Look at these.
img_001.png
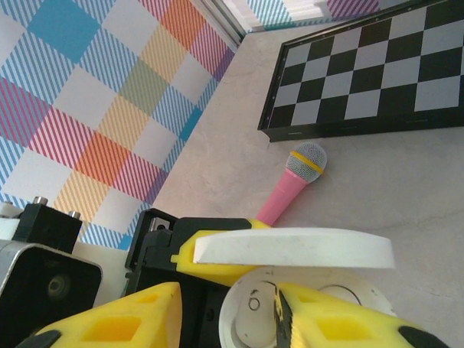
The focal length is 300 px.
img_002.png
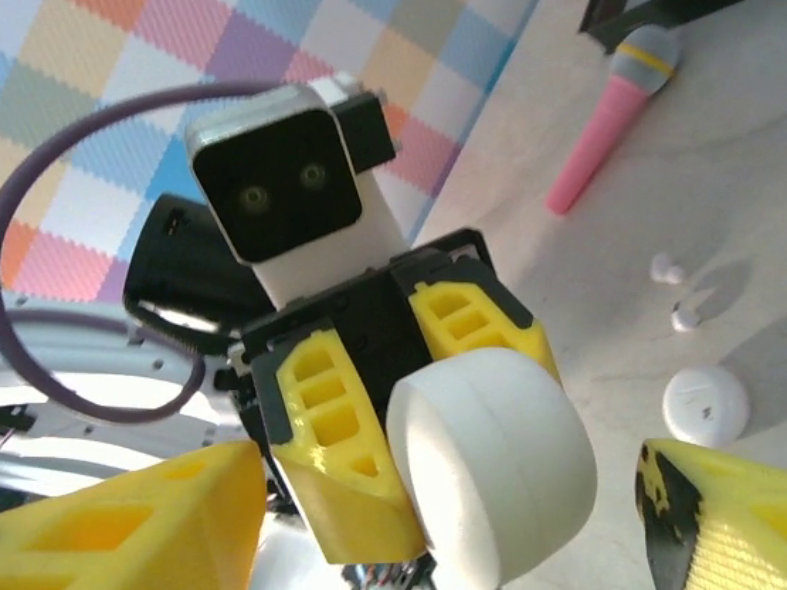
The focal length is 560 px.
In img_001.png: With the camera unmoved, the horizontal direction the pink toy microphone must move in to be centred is left.
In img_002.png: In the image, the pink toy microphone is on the right.
